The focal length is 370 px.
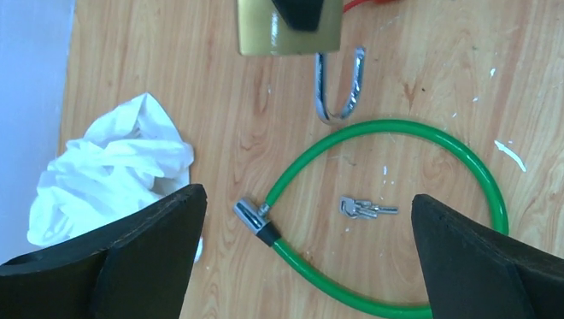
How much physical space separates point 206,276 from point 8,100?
356 mm

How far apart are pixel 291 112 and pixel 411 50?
0.438 feet

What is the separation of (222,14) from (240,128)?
13.5 centimetres

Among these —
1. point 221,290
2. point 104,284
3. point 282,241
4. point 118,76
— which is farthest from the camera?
point 118,76

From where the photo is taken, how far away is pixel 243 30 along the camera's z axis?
0.500 feet

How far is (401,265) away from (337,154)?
0.121 m

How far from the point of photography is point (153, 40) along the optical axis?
1.575ft

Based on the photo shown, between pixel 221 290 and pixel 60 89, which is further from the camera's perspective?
pixel 60 89

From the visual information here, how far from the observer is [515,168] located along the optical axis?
0.291 meters

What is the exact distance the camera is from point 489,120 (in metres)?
0.299

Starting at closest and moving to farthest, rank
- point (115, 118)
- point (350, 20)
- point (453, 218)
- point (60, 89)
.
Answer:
point (453, 218)
point (350, 20)
point (115, 118)
point (60, 89)

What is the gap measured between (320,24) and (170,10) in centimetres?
37.1

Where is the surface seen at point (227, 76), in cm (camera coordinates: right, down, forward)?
(-6.2, -9.5, 42.7)

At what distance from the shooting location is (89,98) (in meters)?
0.541

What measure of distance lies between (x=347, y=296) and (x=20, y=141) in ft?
1.608

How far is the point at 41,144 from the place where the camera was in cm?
56.1

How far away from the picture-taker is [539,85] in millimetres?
281

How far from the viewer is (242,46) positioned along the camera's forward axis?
0.510 feet

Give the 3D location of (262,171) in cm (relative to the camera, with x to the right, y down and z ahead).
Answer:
(-2.0, 1.3, 40.7)

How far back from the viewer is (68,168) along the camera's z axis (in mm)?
455

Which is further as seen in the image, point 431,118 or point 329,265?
point 329,265

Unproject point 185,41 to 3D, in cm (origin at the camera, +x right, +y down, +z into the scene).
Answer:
(-11.8, -14.4, 45.5)
